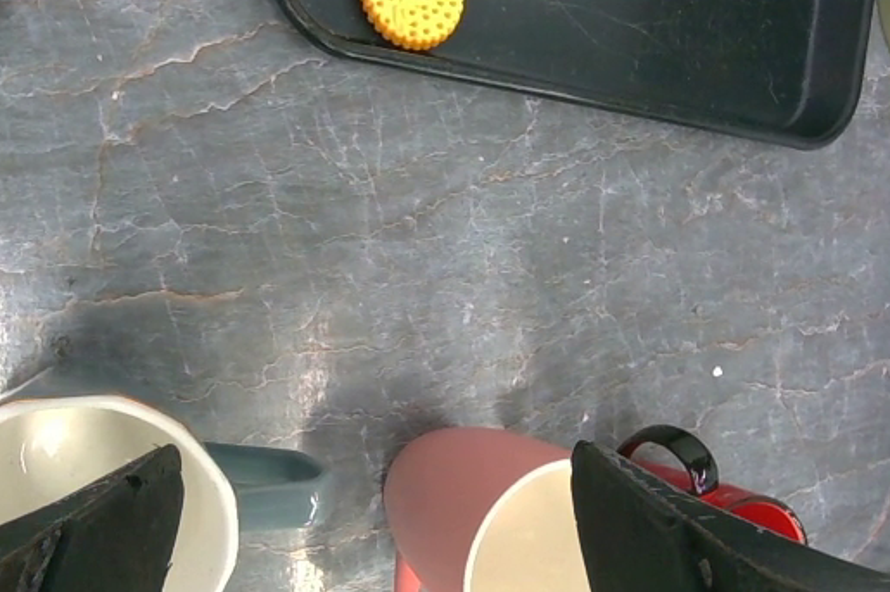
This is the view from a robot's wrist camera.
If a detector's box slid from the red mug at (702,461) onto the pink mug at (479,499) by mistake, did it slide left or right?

Left.

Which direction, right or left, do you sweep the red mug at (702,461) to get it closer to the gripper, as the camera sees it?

Left.

